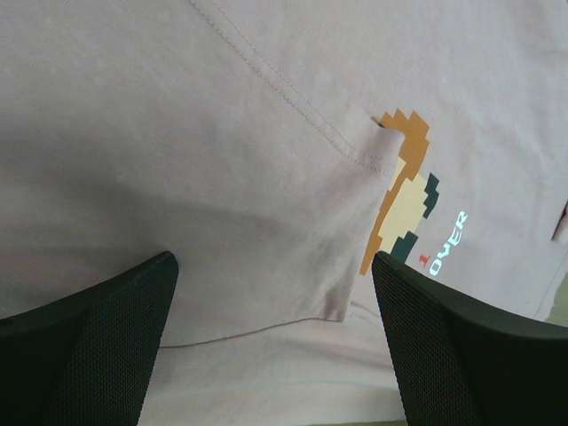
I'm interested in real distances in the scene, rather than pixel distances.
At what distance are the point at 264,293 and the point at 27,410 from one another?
0.125 m

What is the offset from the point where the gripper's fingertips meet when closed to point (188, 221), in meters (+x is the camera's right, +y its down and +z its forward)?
(-0.036, -0.017, 0.003)

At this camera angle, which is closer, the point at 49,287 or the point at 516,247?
the point at 49,287

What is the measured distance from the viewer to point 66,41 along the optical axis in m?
0.111

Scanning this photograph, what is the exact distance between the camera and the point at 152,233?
0.475 ft

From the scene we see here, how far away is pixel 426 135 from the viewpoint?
0.732ft

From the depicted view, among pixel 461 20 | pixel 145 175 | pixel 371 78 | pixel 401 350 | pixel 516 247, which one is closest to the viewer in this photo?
pixel 401 350

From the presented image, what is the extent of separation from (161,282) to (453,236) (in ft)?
0.762

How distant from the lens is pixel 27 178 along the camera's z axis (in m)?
0.116

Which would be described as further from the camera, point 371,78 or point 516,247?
point 516,247

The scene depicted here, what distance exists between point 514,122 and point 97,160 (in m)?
0.302

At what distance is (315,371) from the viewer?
0.230m

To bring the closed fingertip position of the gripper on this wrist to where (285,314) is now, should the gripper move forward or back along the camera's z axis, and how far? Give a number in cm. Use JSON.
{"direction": "forward", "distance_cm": 5.1}

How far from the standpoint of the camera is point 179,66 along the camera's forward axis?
0.433 feet

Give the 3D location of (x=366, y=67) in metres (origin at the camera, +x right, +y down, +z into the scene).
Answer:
(0.042, -0.078, 0.181)

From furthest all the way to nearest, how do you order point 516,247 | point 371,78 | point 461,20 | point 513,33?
point 516,247 → point 513,33 → point 461,20 → point 371,78

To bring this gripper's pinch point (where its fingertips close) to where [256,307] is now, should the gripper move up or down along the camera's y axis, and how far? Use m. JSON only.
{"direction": "down", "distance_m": 0.030}

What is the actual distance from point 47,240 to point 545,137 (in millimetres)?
387

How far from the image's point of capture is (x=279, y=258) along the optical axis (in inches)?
7.32

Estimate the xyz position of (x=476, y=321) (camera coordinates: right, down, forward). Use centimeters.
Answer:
(4.2, 2.3, 7.5)

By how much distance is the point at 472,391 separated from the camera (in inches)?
2.75

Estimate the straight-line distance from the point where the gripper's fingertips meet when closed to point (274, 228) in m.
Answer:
0.032

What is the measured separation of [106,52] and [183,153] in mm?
43

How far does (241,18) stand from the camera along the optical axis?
0.139 meters

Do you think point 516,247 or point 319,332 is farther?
point 516,247

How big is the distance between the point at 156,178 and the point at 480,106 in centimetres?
22.9

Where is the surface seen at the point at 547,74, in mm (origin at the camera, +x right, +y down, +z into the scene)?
(217, -119, 286)
